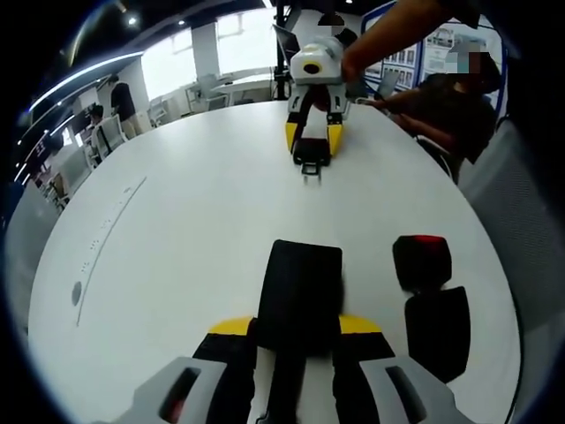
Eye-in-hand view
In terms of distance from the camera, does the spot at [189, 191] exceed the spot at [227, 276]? yes
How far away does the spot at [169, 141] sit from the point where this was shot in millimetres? 389 millimetres
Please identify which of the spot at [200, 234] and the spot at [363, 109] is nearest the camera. the spot at [200, 234]
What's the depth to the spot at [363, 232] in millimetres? 171 millimetres
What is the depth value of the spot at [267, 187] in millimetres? 220 millimetres
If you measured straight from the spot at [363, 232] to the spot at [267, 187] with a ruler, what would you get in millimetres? 122 millimetres
